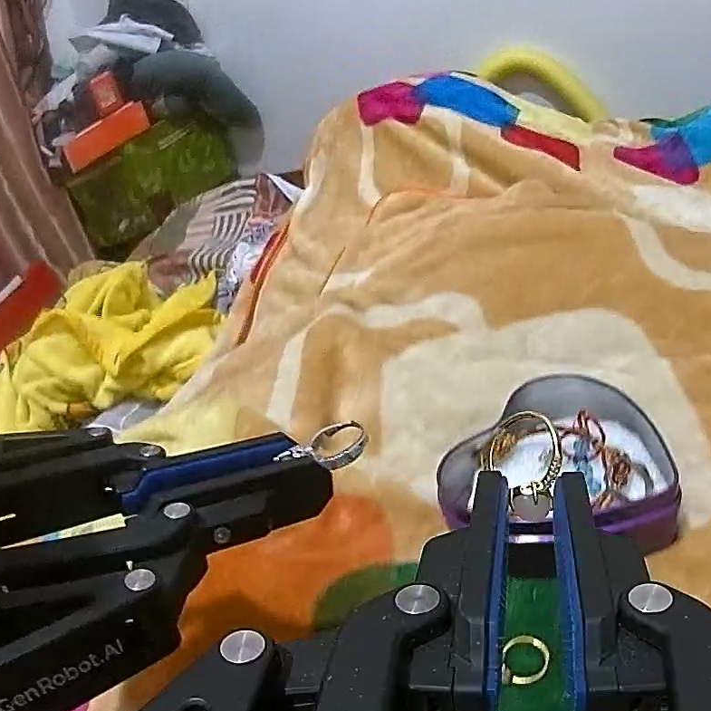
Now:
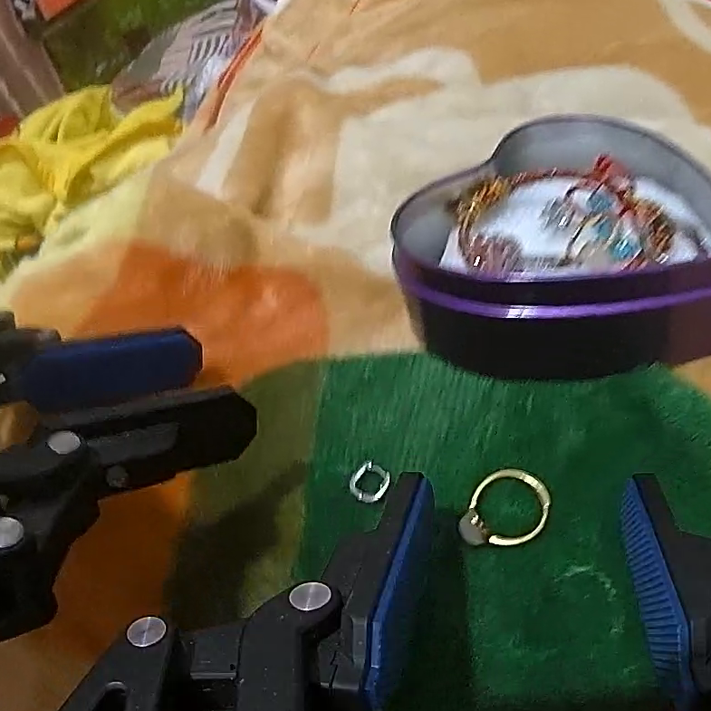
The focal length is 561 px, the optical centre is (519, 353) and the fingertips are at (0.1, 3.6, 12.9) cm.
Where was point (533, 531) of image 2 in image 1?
[540, 672]
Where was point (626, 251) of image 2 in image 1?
[596, 487]
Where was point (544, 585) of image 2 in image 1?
[548, 705]
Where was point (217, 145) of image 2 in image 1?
[278, 374]
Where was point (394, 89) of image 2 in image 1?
[419, 328]
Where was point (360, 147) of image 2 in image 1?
[398, 387]
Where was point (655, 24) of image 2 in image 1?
[626, 261]
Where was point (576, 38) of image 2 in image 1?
[562, 281]
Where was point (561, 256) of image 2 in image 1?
[553, 490]
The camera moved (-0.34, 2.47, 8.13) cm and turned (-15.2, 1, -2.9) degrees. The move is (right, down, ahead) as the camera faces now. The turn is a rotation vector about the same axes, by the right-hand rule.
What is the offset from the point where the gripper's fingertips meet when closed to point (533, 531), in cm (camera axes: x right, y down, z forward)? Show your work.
Same point in image 1: (540, 672)
Lens distortion: too large to triangulate
Depth by eye ~ 12.5 cm
Right of the camera = (x - centre x) * depth / focal length = (533 - 519) * 12.5 / 561 = 0.3 cm
Down from the camera = (y - centre y) * depth / focal length = (531 - 353) * 12.5 / 561 = 4.0 cm
From the fingertips = (right, down, depth) - fingertips = (0.3, 4.0, 12.5) - (0.1, 3.6, 12.9) = (0.2, 0.4, -0.4) cm
Between the fingers? yes
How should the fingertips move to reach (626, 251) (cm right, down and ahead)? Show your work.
Same point in image 1: (596, 487)
Lens distortion: too large to triangulate
Depth by eye ~ 15.5 cm
Right of the camera = (x - centre x) * depth / focal length = (626 - 519) * 15.5 / 561 = 3.0 cm
Down from the camera = (y - centre y) * depth / focal length = (251 - 353) * 15.5 / 561 = -2.8 cm
From the fingertips = (right, down, depth) - fingertips = (3.0, -2.8, 15.5) - (0.1, 3.6, 12.9) = (2.9, -6.4, 2.6) cm
Between the fingers? no
